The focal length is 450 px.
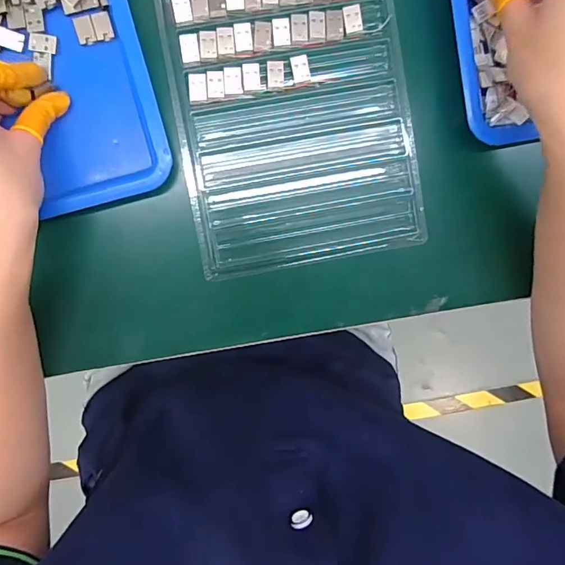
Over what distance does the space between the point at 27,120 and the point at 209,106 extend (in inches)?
4.61

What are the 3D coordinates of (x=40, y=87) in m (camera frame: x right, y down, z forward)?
(-0.160, -0.129, 0.271)

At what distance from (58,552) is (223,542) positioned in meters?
0.10

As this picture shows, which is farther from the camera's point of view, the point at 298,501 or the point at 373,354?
the point at 373,354

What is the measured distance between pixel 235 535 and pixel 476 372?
1.09 meters

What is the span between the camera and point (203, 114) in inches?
11.81

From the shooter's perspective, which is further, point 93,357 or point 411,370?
point 411,370

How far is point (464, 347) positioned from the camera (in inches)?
46.56

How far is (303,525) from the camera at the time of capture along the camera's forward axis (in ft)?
0.75

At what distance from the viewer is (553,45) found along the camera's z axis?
0.808 feet

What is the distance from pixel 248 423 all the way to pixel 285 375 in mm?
78

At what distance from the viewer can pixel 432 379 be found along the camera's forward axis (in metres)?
1.24

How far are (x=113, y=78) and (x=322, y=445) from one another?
0.904 feet

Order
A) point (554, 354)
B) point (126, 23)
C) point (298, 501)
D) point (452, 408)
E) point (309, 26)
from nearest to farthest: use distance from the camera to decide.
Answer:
point (298, 501), point (126, 23), point (309, 26), point (554, 354), point (452, 408)

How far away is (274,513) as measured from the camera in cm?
23.4

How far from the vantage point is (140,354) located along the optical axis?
0.33 m

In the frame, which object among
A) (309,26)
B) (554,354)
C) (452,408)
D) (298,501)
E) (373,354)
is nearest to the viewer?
(298,501)

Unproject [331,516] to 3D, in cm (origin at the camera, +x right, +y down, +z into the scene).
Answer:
(2.2, 11.1, 23.2)

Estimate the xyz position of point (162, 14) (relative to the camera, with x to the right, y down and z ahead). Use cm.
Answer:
(-8.3, -18.7, 28.7)

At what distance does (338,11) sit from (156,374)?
1.105 ft

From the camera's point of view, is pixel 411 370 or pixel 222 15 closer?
pixel 222 15

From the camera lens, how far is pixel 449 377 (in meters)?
1.22

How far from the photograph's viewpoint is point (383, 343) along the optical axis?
0.55 metres
